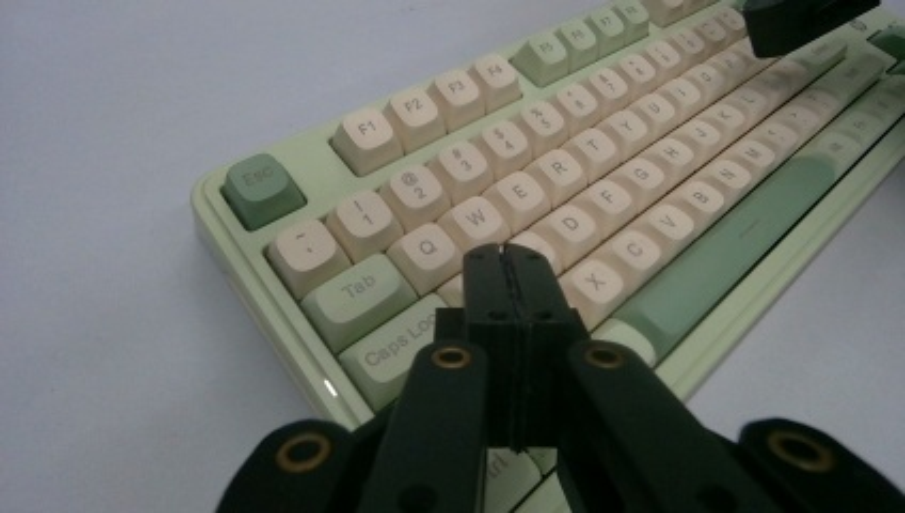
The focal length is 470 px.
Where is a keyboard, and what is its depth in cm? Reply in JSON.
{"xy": [664, 157], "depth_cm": 16.8}
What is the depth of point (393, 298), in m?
0.127
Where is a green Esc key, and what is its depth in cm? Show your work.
Position in the image: (261, 193)
Opposite edges: (245, 159), (275, 218)
Span in pixels = sqrt((275 - 245)^2 + (218 - 159)^2) = 66 px
Real span ≈ 1.9 cm
Distance = focal length * real span / span in pixels = 470 * 1.9 / 66 = 13.5 cm
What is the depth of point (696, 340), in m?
0.135
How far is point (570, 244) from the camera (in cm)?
14.3
